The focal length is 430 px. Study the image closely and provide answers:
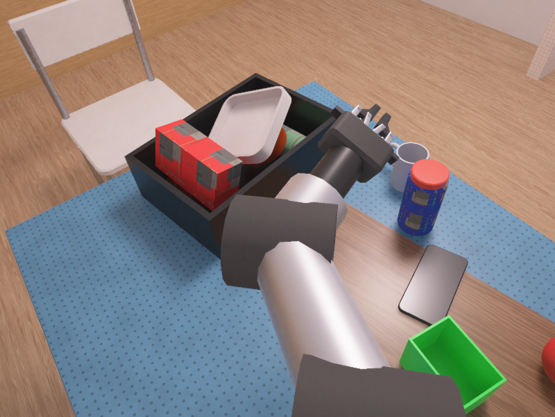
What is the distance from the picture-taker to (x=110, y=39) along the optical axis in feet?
5.32

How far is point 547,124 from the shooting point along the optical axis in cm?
218.7

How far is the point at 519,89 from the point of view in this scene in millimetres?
2388

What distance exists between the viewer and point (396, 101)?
238.4cm

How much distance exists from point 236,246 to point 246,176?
57.8 centimetres

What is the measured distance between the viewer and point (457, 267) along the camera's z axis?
0.78 m

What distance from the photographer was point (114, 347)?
72.6 cm

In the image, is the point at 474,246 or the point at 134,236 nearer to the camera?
the point at 474,246

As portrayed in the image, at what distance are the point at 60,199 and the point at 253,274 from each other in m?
1.93

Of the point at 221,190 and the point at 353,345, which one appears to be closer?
the point at 353,345

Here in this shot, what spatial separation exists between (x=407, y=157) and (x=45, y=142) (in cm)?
210.8

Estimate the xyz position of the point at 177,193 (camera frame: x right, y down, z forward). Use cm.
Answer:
(-18.4, -2.7, 78.5)

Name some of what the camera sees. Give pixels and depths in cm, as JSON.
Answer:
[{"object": "phone", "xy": [433, 285], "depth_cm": 75.7}, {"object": "tray", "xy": [251, 123], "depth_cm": 91.3}, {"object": "box", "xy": [197, 163], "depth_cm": 78.6}, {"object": "bin", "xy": [453, 361], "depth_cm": 67.3}]

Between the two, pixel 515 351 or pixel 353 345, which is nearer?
pixel 353 345

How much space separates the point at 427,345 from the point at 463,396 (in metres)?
0.09

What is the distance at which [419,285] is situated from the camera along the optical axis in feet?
2.49

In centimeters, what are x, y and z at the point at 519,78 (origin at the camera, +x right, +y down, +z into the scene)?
(139.3, -74.3, 245.2)

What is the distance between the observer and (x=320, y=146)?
511mm
